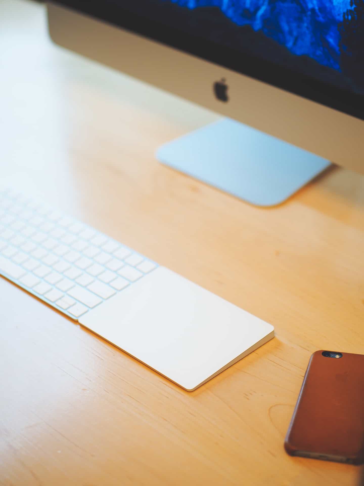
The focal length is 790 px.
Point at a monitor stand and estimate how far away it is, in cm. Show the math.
Location: (242, 162)
Edges: (161, 147), (318, 173)
Span in pixels = sqrt((318 - 161)^2 + (173 - 147)^2) = 159 px
Physical span: about 21.0 cm
Distance from the camera = focal length * physical span / span in pixels = 790 * 21.0 / 159 = 104.3 cm
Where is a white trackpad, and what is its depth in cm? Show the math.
Location: (176, 326)
Edges: (81, 316), (272, 337)
Span in pixels = sqrt((272 - 81)^2 + (337 - 316)^2) = 192 px
Physical span: about 18.8 cm
Distance from the camera = focal length * physical span / span in pixels = 790 * 18.8 / 192 = 77.4 cm
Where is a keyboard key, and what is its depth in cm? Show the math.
Location: (84, 296)
Edges: (68, 290), (99, 303)
Span in pixels = sqrt((99 - 68)^2 + (303 - 290)^2) = 34 px
Physical span: about 3.4 cm
Distance from the camera = focal length * physical span / span in pixels = 790 * 3.4 / 34 = 79.0 cm
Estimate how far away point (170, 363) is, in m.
0.740
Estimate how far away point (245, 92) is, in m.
0.966
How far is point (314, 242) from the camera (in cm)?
90.8
